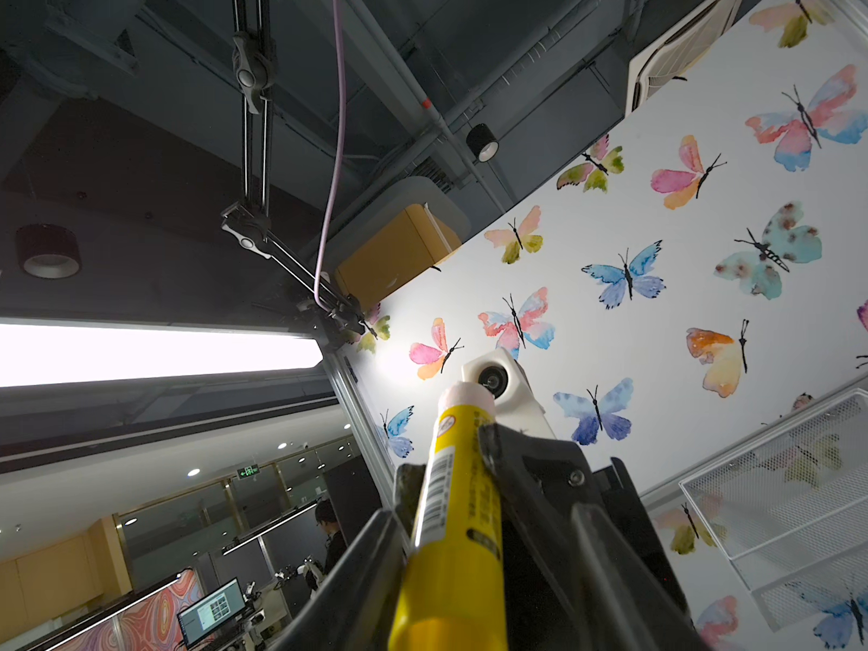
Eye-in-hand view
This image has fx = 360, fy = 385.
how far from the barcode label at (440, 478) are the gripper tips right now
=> ~19 mm
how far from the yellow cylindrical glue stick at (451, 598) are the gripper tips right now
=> ~20 mm
